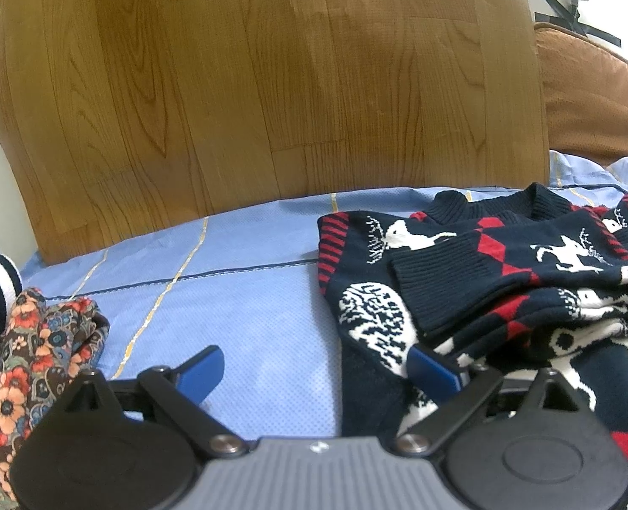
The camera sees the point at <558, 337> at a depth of 137 mm.
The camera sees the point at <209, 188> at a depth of 383 mm.
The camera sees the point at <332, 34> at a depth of 293 mm.
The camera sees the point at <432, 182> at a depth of 386 mm.
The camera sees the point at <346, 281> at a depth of 213 mm.
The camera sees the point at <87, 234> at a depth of 392 mm.
